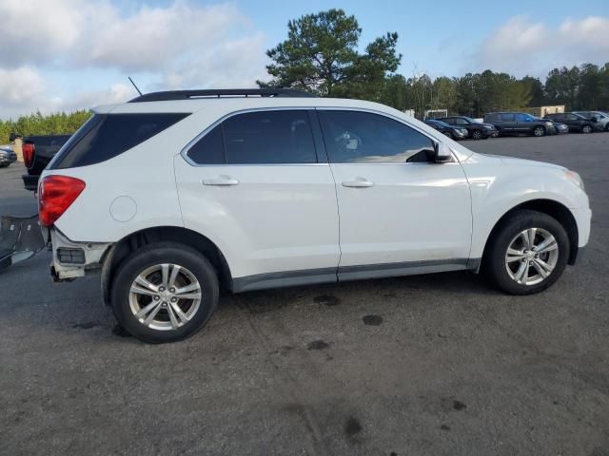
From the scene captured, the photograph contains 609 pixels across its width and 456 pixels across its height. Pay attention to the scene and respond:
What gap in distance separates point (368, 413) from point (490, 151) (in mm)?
20733

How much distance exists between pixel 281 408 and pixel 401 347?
3.57 ft

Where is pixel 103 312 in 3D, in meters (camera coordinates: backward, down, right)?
(-4.33, 0.75, -1.80)

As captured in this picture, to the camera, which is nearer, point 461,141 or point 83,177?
point 83,177

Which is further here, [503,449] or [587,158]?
[587,158]

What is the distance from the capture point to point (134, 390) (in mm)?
3066

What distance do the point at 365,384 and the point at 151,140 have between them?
2.30m

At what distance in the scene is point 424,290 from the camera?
463 cm

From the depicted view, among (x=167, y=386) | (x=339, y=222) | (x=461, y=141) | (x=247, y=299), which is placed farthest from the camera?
(x=461, y=141)

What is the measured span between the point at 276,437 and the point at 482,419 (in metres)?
1.13

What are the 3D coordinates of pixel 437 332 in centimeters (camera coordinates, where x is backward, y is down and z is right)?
(-373, 81, 102)

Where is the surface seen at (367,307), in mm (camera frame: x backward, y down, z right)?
(-4262, 698, 556)

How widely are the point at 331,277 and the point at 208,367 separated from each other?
1.20m

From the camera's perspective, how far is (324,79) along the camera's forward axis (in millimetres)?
40875

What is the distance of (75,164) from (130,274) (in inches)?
34.6

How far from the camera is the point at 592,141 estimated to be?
25.5 meters

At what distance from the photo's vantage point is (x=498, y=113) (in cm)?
3356

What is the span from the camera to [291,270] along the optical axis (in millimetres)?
3838

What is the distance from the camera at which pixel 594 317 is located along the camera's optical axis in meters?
3.88

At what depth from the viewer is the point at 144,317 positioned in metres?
3.59

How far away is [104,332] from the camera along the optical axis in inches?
154

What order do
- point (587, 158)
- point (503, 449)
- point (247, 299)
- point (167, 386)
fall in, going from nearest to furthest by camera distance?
point (503, 449), point (167, 386), point (247, 299), point (587, 158)

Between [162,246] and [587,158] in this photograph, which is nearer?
[162,246]
